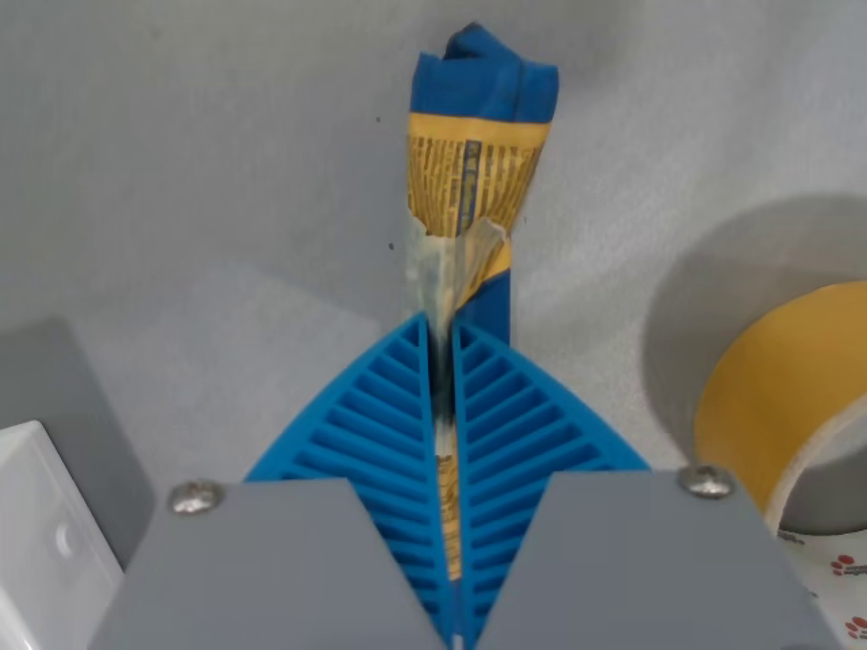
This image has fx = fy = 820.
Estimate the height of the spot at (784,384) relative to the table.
roughly 3.2 centimeters

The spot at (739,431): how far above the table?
roughly 3.0 centimeters

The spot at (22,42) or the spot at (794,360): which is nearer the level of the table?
the spot at (22,42)

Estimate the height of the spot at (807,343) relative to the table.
roughly 2.4 centimeters

